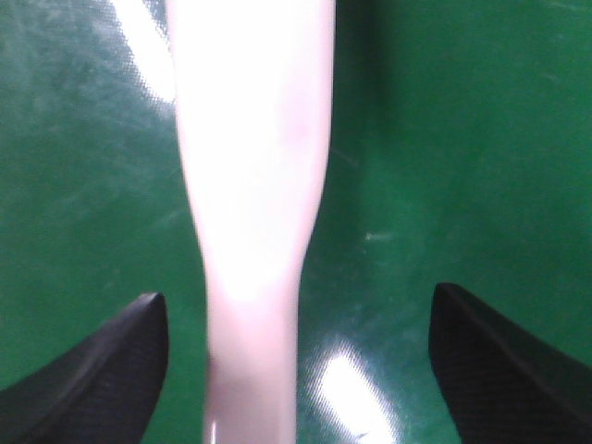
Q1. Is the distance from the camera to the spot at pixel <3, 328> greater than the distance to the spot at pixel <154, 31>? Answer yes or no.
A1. yes

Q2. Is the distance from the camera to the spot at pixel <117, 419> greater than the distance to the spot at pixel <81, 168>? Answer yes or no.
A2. no

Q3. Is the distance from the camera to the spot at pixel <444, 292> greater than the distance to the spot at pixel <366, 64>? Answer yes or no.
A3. no

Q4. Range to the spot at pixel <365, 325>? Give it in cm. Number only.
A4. 18.8

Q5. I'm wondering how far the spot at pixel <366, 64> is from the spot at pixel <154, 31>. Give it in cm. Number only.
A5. 7.5

